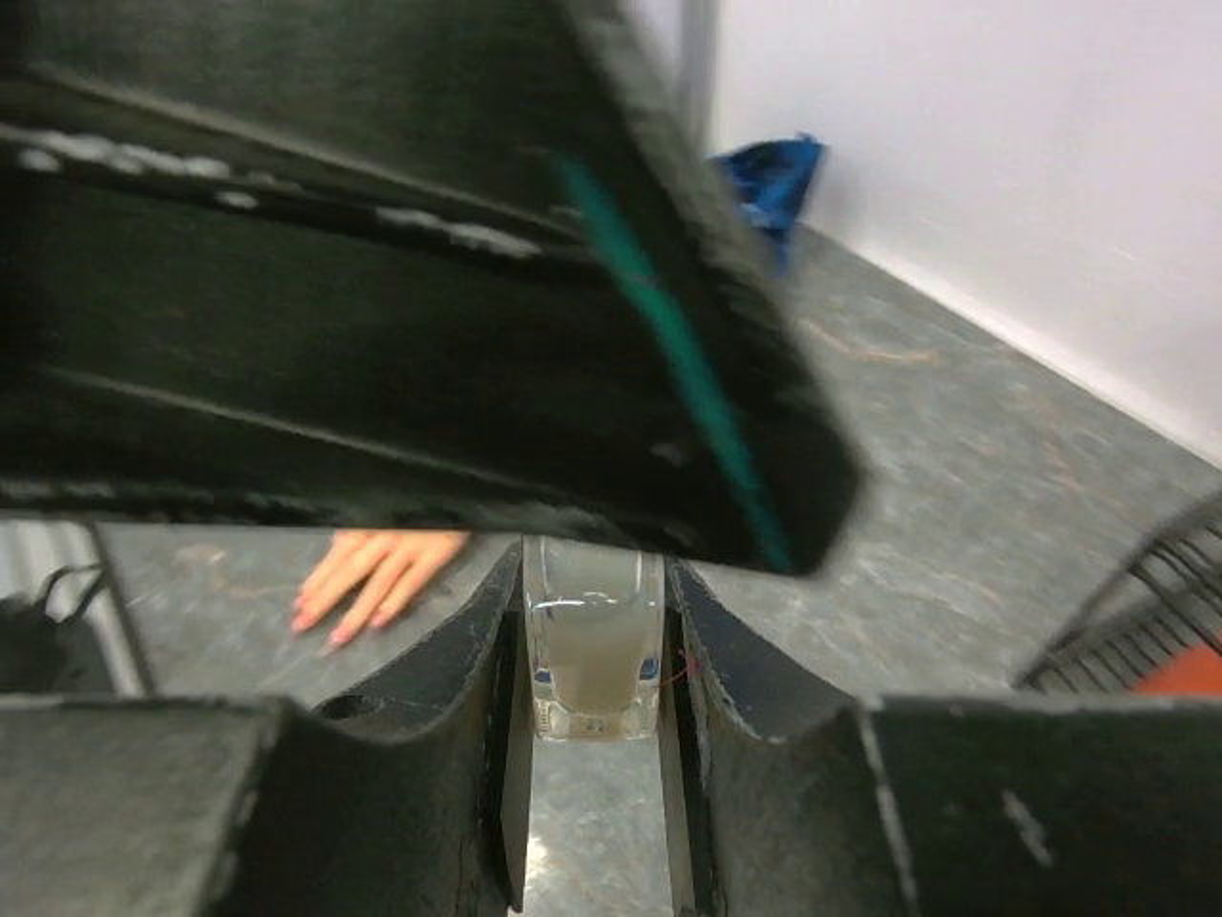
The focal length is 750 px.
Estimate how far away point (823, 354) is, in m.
0.66
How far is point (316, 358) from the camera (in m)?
0.06
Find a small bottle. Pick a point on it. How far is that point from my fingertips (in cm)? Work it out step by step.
Where the fingertips would meet: pixel (597, 564), depth ≈ 14.9 cm
Small bottle: pixel (596, 600), depth ≈ 10.7 cm
Ahead = object depth - fingertip depth = 10.7 - 14.9 = -4.2 cm
Right of the fingertips ≈ 0.0 cm
Down from the fingertips ≈ -0.1 cm
Total distance = sqrt(ahead^2 + right^2 + down^2) = sqrt((-4.2)^2 + 0.0^2 + (-0.1)^2) = 4.2 cm
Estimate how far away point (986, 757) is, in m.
0.03
